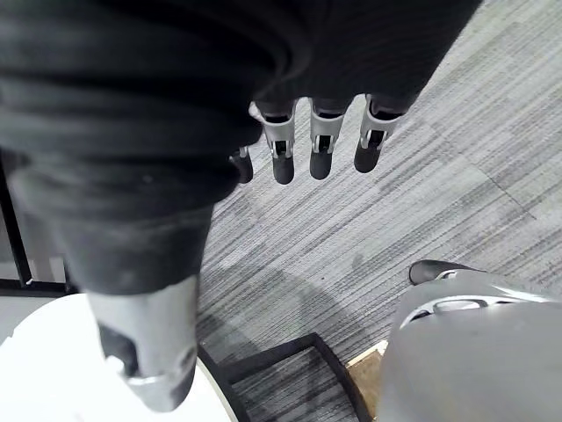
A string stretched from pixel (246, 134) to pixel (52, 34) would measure four centimetres.
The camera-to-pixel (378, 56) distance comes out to eight centimetres.
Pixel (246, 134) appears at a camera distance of seven centimetres.
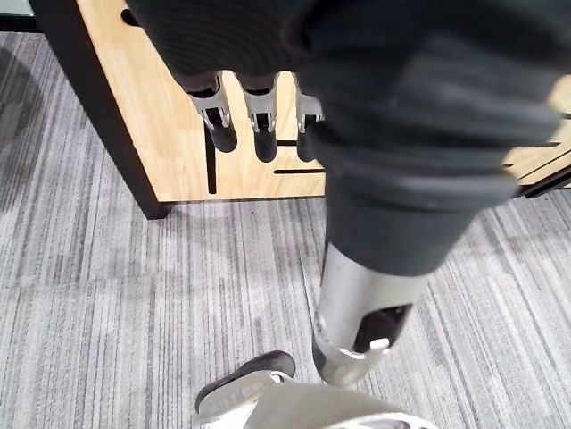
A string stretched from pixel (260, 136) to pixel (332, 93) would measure twelve centimetres.
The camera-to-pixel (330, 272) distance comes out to seven centimetres.
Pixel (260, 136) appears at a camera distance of sixteen centimetres.
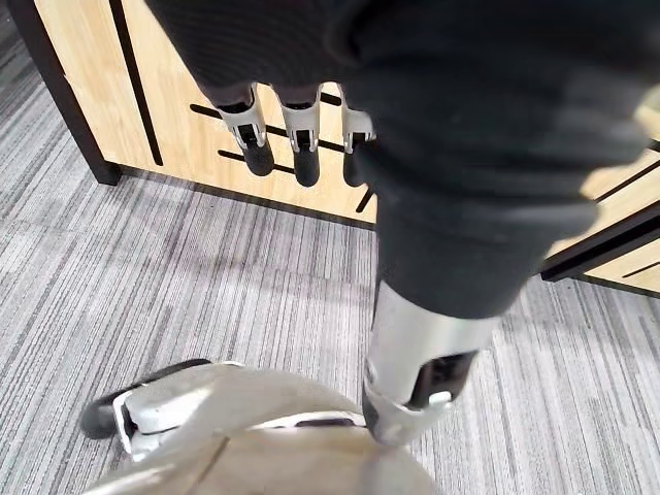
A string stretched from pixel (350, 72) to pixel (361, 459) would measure fourteen centimetres.
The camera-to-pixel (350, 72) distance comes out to five centimetres.
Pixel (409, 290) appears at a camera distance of six centimetres.
